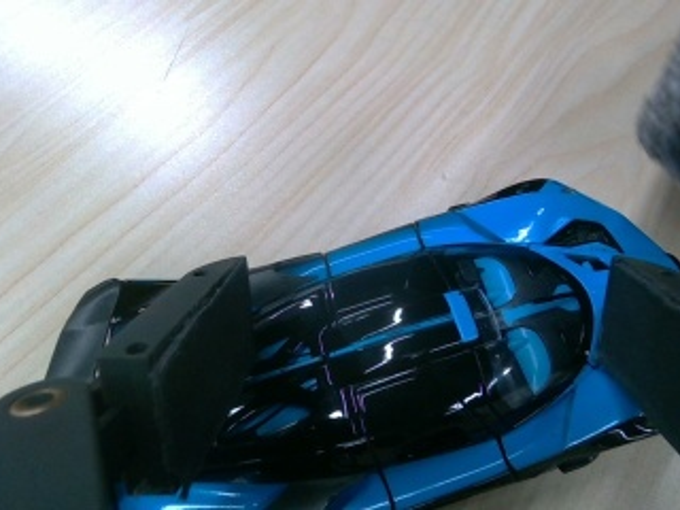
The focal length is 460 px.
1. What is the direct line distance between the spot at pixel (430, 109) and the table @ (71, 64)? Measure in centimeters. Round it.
Roughly 15 cm.
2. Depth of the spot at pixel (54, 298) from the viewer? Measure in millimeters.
Close to 153 mm.
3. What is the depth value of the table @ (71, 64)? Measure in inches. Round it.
About 8 in.
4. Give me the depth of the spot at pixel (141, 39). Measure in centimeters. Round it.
About 21 cm from the camera.
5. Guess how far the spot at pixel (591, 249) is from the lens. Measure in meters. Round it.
About 0.10 m.
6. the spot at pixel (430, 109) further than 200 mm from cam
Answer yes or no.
No
